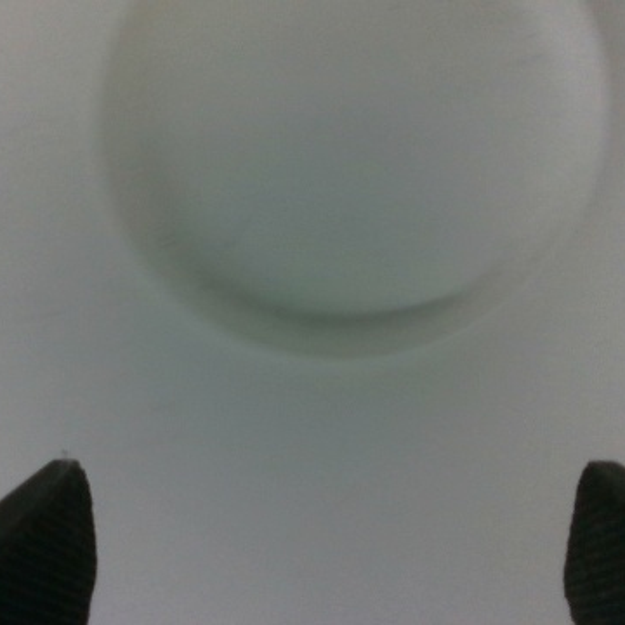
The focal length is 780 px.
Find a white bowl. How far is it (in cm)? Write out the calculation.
Position in the image: (353, 165)
Endpoints: (108, 178), (596, 178)
Span in the image = 596 - 108 = 488 px
Real span ≈ 18.2 cm
Depth = focal length × real span / span in the image = 780 × 18.2 / 488 = 29.1 cm
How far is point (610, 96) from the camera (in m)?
0.294
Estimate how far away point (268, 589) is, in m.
0.279
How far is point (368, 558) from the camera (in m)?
0.279
